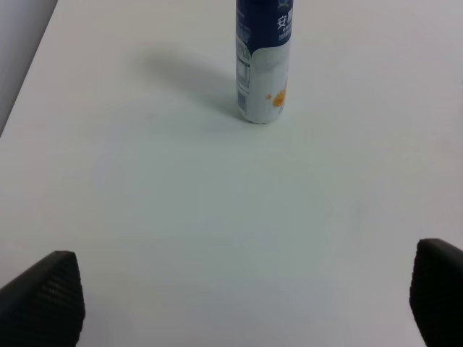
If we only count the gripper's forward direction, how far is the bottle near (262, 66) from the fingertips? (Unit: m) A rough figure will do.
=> 0.25
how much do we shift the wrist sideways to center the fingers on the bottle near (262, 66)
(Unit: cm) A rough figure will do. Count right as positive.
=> 2
